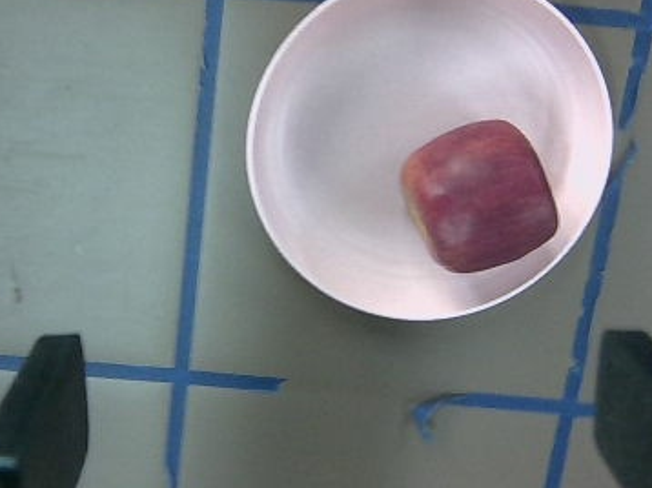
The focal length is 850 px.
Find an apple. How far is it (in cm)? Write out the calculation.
Pixel: (478, 197)
Edges: (447, 131), (512, 262)
Span in pixels = √((512 - 447)² + (262 - 131)²) = 146 px
True span ≈ 6.9 cm
Distance from the camera = focal length × true span / span in pixels = 850 × 6.9 / 146 = 40.2 cm
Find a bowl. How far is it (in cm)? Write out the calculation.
Pixel: (421, 51)
Edges: (299, 271), (558, 13)
Span in pixels = √((558 - 299)² + (271 - 13)²) = 366 px
True span ≈ 17.3 cm
Distance from the camera = focal length × true span / span in pixels = 850 × 17.3 / 366 = 40.2 cm
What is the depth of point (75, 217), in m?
0.422
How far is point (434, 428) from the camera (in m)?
0.449
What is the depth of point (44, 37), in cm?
40.4
